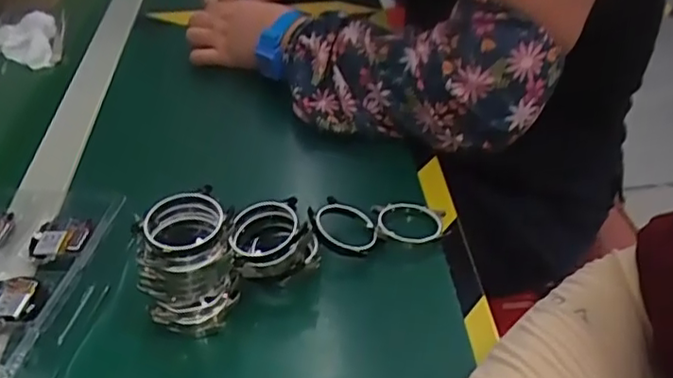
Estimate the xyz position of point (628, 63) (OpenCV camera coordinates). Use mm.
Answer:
(299, -128, 641)

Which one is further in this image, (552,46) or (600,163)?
(600,163)

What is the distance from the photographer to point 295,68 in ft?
1.849

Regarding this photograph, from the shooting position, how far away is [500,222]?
0.709m

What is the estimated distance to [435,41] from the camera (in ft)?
1.682

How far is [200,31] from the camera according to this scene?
640 mm

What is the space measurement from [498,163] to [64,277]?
0.417 meters

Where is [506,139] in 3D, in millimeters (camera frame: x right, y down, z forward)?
(138, -40, 509)

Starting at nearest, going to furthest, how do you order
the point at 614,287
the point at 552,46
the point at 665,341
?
1. the point at 665,341
2. the point at 614,287
3. the point at 552,46

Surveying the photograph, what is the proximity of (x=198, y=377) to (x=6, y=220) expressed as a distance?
18.5 cm

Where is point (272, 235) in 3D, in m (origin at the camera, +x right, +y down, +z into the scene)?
(-0.044, 0.032, 0.433)

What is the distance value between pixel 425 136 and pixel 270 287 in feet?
0.623

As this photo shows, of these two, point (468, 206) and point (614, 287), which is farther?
point (468, 206)

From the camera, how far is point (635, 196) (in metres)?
1.587

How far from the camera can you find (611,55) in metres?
0.599

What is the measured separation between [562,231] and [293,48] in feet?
1.297

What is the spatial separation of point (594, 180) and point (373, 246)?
0.398 metres

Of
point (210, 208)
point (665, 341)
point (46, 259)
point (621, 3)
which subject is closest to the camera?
point (665, 341)

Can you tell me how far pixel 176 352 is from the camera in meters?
0.419

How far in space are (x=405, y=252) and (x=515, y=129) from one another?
0.152 metres

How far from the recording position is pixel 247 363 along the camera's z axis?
0.425 meters

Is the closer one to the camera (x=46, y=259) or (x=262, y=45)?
(x=46, y=259)

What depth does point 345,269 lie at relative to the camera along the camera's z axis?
42.1 centimetres
